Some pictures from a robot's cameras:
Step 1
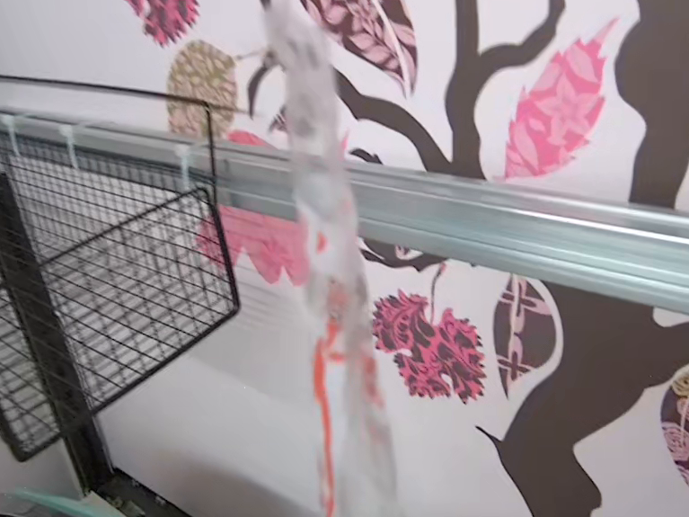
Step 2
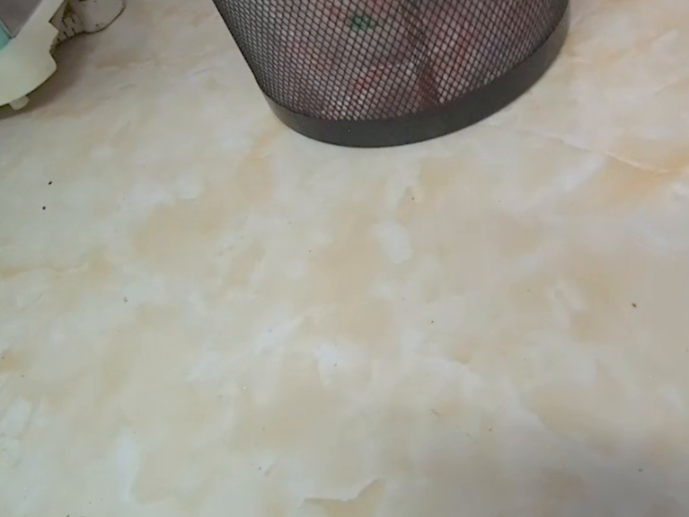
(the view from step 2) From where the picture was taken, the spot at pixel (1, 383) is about 295 millimetres away.
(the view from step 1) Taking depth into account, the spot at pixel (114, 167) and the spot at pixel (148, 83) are 61 millimetres apart.
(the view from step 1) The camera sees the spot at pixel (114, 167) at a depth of 446 millimetres.
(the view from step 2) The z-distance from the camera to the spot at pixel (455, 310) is 242 millimetres.
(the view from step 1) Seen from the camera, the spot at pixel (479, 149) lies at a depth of 298 millimetres.
